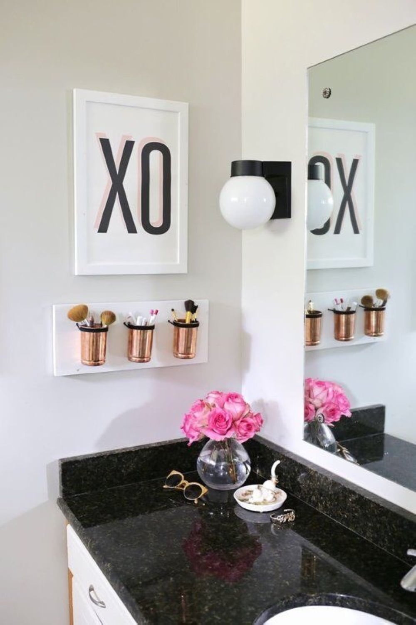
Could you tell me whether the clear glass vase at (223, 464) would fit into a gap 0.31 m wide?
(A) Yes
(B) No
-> (A)
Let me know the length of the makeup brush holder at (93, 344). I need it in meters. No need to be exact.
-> 0.1 m.
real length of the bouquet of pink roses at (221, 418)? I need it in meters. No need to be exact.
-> 0.2 m.
